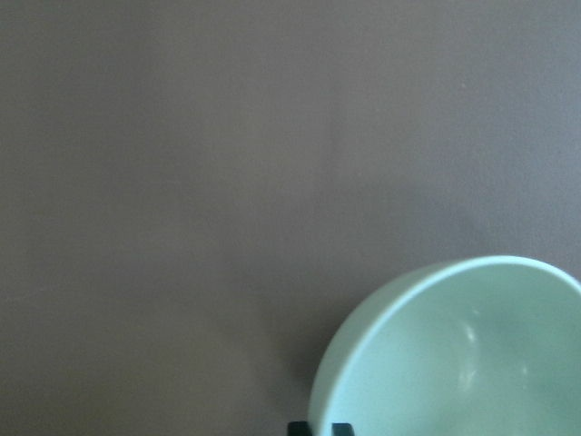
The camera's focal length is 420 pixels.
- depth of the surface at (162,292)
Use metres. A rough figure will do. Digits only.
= 0.20
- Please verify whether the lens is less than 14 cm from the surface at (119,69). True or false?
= False
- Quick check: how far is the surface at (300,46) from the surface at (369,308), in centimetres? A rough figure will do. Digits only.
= 13
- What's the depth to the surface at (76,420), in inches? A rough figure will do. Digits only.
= 8
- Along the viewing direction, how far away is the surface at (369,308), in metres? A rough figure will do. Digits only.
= 0.19
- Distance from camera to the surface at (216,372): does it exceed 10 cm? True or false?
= True
